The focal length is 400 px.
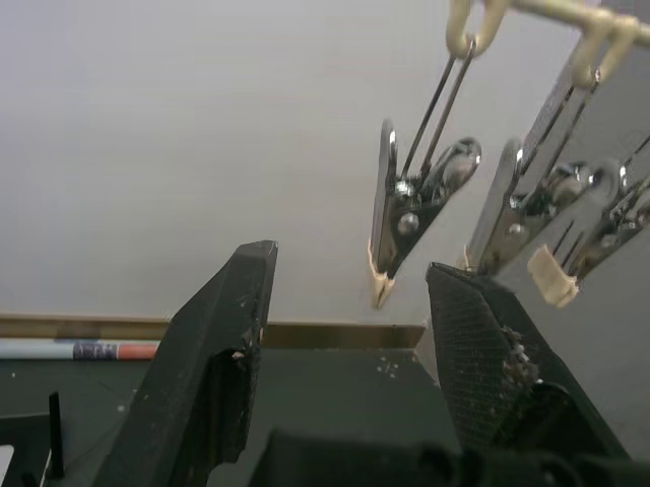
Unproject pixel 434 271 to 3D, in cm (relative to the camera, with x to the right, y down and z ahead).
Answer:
(3.0, 0.8, 10.5)

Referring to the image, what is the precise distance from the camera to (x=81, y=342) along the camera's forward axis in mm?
911

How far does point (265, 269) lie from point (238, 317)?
0.052 feet

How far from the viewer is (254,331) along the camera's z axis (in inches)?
2.65

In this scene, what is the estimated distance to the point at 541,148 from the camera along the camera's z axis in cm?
20.7

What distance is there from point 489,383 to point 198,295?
0.056 m

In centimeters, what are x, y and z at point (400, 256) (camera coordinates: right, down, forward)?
(3.0, 0.6, 14.9)

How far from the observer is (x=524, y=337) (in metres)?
0.070

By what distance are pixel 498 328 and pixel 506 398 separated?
1.2 cm

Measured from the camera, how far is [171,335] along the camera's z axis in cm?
6.8

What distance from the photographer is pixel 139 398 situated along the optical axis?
0.061m

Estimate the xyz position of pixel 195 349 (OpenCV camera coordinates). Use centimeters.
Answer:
(-2.0, 1.7, 6.4)

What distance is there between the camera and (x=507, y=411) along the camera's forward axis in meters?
0.066

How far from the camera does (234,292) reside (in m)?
0.074

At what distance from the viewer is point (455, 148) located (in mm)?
134
